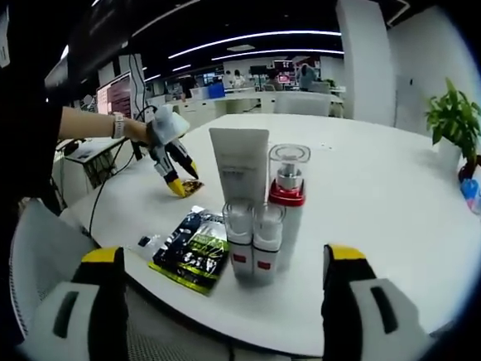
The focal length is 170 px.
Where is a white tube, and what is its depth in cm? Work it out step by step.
Pixel: (240, 166)
Endpoints: (216, 164), (266, 166)
Apparent size = sqrt((266 - 216)^2 + (166 - 164)^2) = 50 px
Actual size ≈ 5.1 cm
Depth = focal length * actual size / apparent size = 170 * 5.1 / 50 = 17.3 cm
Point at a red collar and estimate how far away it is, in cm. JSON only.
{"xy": [286, 197], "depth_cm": 15.3}
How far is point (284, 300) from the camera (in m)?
0.163
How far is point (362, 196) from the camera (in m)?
0.294
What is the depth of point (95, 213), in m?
0.373
